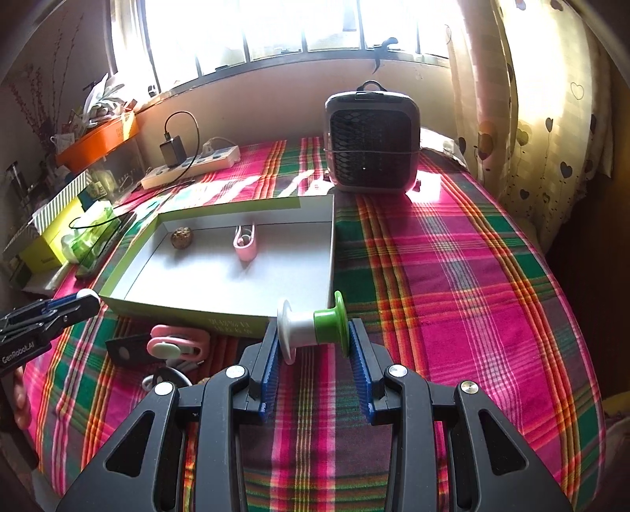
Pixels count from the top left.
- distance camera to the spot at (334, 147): 10.6 inches
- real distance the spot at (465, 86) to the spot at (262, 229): 18.8 inches
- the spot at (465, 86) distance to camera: 12.2 inches
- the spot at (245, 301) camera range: 8.2 inches
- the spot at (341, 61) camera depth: 16.4 inches
